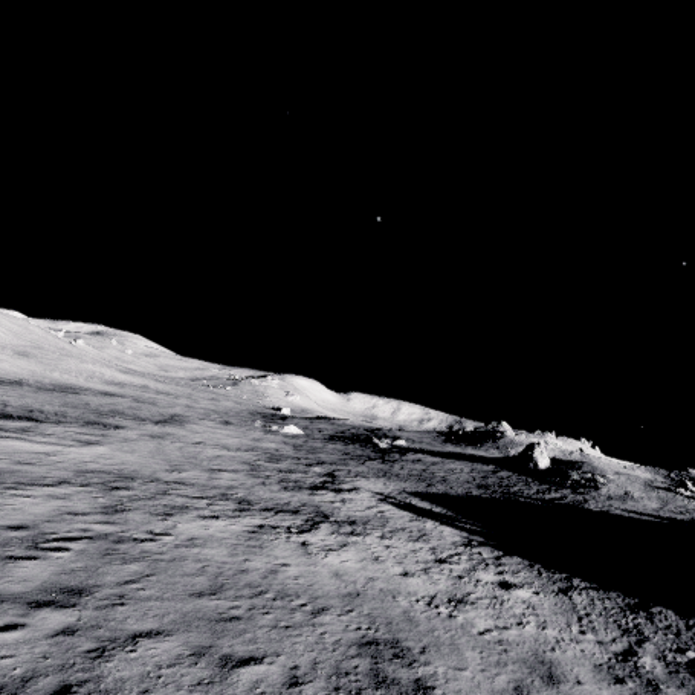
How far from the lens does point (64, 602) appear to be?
36.9 feet

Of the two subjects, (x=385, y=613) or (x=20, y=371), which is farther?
(x=20, y=371)

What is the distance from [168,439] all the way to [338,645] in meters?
31.2

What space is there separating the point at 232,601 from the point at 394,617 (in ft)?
17.1

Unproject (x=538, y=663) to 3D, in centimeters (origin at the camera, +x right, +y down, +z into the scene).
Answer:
(575, 962, 1422)

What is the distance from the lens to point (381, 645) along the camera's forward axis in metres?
13.0

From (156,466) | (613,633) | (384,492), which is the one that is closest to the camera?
(613,633)

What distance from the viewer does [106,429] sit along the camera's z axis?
36.9m

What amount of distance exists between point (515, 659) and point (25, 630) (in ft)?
42.7

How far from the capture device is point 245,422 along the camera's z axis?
247 ft

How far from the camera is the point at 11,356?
71338 millimetres

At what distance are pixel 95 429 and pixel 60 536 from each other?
22918 millimetres

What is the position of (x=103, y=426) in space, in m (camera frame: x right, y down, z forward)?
(-19.21, 6.50, 38.00)

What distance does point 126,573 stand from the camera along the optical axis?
13.6 meters

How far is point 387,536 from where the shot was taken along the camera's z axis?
25.3 meters

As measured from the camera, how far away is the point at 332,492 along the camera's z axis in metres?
34.1

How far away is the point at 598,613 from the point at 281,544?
13.6 m

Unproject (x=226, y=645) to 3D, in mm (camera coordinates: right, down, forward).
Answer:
(-2848, 7097, 11121)

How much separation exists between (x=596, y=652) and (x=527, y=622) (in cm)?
230

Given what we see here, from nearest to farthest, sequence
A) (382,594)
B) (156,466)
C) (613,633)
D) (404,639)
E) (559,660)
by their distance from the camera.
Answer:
(404,639) < (559,660) < (382,594) < (613,633) < (156,466)

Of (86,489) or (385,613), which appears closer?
(385,613)

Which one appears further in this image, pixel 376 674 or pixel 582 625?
pixel 582 625

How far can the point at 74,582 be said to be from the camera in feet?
40.4
